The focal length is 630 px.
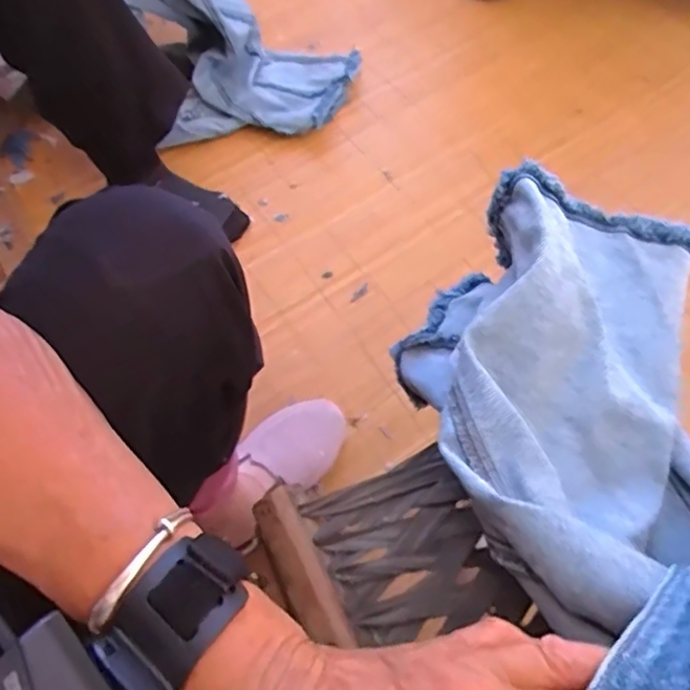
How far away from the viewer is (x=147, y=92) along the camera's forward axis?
3.835 feet

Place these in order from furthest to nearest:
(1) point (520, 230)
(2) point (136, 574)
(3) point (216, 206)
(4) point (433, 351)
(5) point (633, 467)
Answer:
(3) point (216, 206)
(4) point (433, 351)
(1) point (520, 230)
(5) point (633, 467)
(2) point (136, 574)

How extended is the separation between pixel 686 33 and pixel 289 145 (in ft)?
2.363

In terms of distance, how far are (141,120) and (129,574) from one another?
3.845ft

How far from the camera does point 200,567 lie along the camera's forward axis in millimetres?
248

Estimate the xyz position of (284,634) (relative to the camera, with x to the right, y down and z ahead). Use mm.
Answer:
(-24, 111, 258)

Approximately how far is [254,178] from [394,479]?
26.16 inches

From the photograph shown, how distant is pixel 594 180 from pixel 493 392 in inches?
26.83

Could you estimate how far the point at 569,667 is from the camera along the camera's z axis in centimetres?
24.8

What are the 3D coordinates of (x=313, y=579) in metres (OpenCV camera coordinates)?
(-0.020, 0.137, 0.394)

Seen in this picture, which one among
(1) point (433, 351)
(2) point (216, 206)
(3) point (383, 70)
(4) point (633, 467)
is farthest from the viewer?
(3) point (383, 70)

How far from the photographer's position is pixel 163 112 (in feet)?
4.054

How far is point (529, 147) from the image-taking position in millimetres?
922

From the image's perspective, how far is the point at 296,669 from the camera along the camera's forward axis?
0.247 m

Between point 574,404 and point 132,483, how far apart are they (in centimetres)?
25.3

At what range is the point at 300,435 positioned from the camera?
0.690 metres

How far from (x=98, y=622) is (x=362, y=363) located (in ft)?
1.792

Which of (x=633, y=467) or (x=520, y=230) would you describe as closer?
(x=633, y=467)

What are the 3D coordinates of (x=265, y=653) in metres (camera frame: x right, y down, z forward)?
(-0.030, 0.113, 0.247)

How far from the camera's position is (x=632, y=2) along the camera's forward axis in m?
1.113

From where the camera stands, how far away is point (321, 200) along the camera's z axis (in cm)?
91.4

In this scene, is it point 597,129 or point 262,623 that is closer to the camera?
point 262,623

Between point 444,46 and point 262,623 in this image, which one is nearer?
point 262,623
